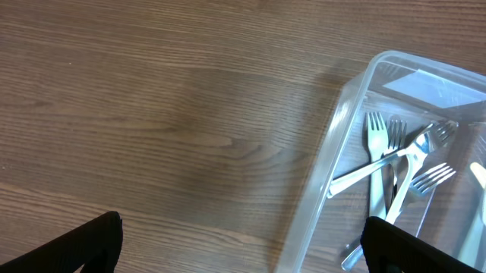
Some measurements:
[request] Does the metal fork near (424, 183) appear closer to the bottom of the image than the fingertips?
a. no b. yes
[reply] a. no
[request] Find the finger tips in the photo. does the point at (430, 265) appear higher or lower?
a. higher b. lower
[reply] b. lower
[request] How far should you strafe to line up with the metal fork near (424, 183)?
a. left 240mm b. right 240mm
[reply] b. right 240mm
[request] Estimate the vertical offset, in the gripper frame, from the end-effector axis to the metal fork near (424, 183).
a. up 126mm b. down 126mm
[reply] b. down 126mm
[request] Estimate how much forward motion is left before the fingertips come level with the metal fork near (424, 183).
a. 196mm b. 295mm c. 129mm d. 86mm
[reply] a. 196mm
